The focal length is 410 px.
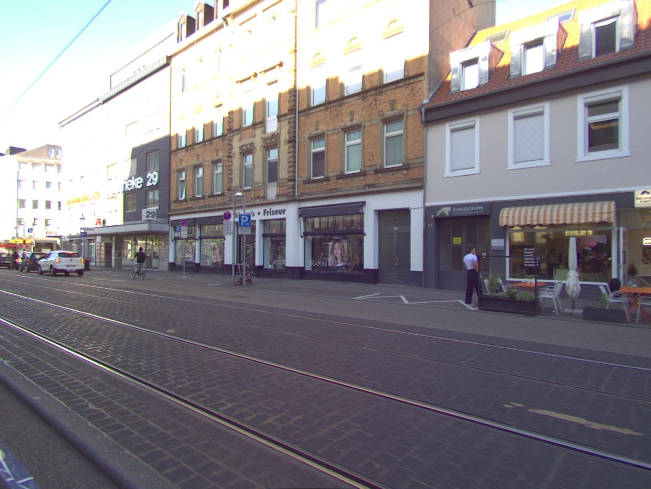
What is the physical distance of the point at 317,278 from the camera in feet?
69.1

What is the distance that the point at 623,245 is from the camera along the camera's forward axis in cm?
1274

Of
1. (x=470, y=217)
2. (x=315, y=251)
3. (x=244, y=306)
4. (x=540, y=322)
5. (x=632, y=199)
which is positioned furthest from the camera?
(x=315, y=251)

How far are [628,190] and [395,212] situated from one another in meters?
8.46

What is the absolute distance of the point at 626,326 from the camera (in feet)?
29.7

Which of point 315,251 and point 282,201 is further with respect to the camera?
point 315,251

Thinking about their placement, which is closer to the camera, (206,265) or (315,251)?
(315,251)

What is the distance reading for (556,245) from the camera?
746 inches

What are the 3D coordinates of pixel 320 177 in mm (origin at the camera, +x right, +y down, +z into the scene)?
(-295, -3382, 21186)

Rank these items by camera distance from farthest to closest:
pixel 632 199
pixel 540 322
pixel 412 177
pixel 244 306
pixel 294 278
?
1. pixel 294 278
2. pixel 412 177
3. pixel 632 199
4. pixel 244 306
5. pixel 540 322

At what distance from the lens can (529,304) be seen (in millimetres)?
10791

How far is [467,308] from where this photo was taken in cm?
1174

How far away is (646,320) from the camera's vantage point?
9.85 meters

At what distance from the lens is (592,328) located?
28.5 feet

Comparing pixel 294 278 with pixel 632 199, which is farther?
pixel 294 278

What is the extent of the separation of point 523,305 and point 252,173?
57.0 feet

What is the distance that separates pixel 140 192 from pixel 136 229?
456 centimetres

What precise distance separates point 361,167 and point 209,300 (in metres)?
10.4

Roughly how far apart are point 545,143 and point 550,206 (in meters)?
2.31

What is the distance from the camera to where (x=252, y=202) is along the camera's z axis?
941 inches

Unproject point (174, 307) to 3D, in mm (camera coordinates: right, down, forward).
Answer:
(-3839, 1550, 10232)

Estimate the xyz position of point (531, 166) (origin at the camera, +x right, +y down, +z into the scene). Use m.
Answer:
(7.37, -2.72, 14.73)

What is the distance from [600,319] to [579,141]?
681cm
